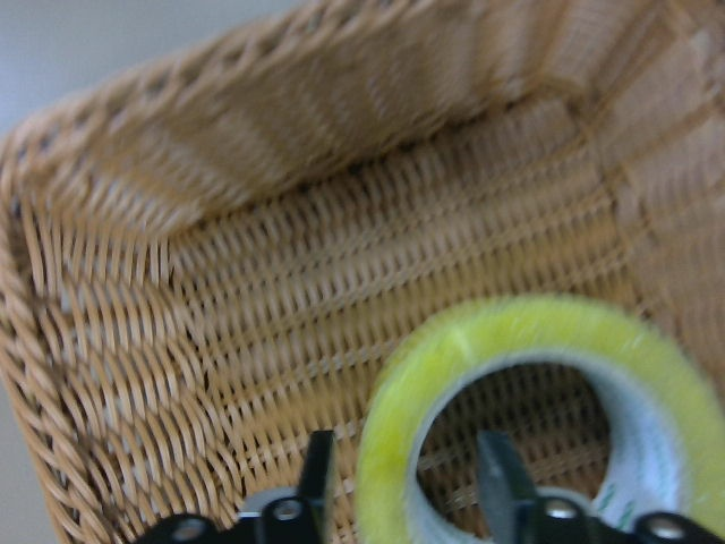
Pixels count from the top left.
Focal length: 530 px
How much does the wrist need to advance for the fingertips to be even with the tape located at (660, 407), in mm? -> Approximately 16 mm
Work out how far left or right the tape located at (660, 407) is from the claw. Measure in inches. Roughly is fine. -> Right by 3 in
